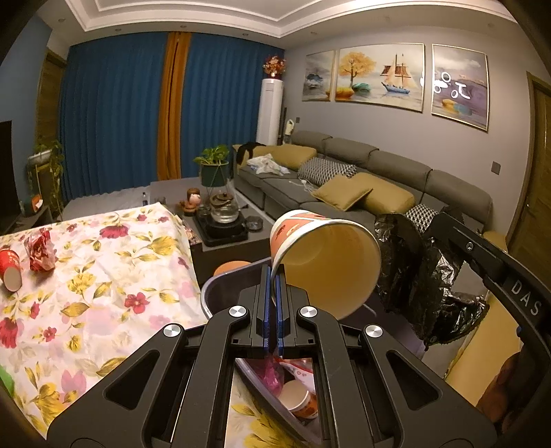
Prompt: quick check: the surface at (220, 96) or the surface at (400, 244) closer to cam?
Response: the surface at (400, 244)

Prompt: quick check: the surface at (101, 141) or the surface at (126, 343) closer to cam?
Response: the surface at (126, 343)

Prompt: quick check: the surface at (172, 191) or the surface at (294, 175) closer to cam?
Response: the surface at (172, 191)

Prompt: Measure how far the surface at (294, 175) and the surface at (172, 191) are from each other.
Response: 1.31 metres

Prompt: From the camera, how far is the surface at (231, 104)?
Response: 2.85 metres

